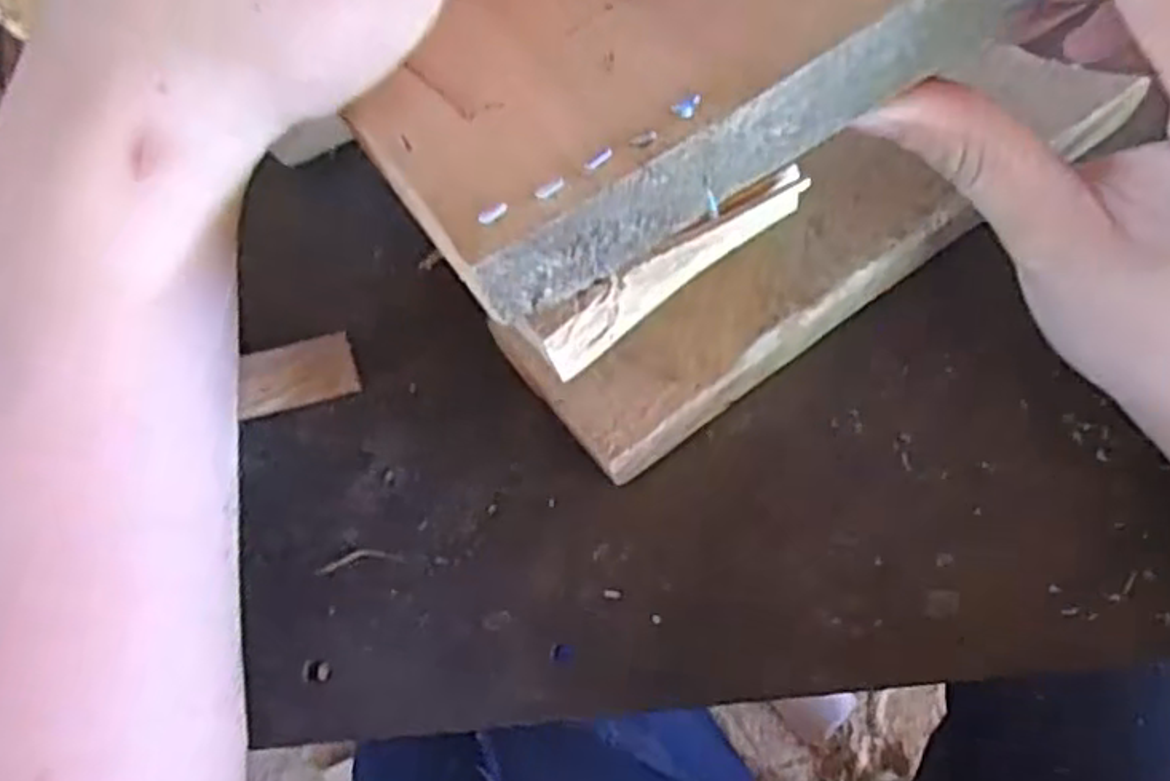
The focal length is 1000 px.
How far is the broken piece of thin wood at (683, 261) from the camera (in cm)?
22.4
